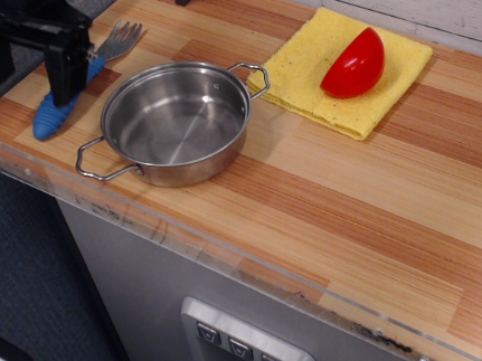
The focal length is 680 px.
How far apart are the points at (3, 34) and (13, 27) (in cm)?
0.8
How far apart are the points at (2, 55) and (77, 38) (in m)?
0.08
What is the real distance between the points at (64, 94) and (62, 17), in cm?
5.3
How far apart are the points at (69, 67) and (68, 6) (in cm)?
3.9
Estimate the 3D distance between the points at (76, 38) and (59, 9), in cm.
2.1
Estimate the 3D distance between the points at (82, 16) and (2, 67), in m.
0.09
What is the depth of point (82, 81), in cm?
46.4
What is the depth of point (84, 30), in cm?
42.3
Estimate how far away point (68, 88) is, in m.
0.44
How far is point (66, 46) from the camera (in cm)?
42.3
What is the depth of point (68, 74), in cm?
43.4
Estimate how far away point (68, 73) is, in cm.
43.3
